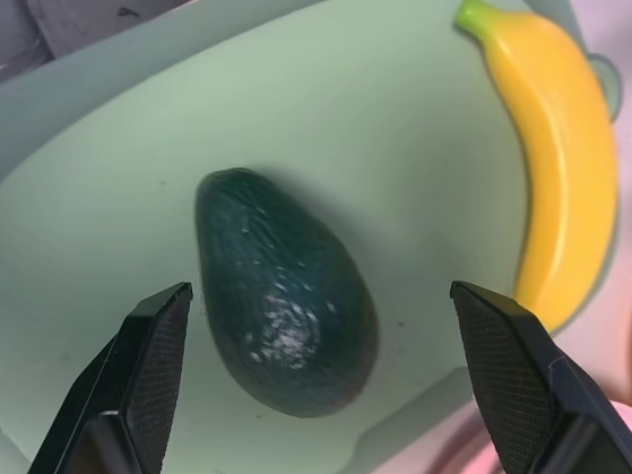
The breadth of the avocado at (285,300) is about 5.5 cm.
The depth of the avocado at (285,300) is 14.1 cm.
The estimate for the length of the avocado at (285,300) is 8.7 cm.
